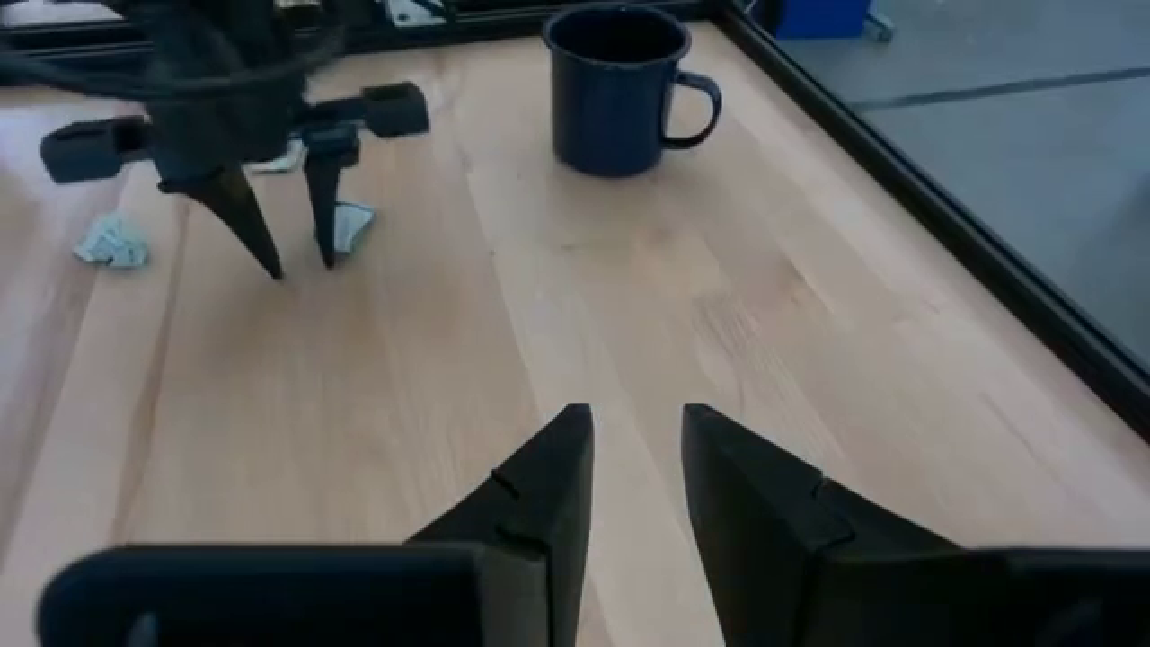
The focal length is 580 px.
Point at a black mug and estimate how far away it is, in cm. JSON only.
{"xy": [620, 44], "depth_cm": 41.9}
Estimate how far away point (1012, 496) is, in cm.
27.8
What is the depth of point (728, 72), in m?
0.544
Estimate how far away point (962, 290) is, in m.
0.367
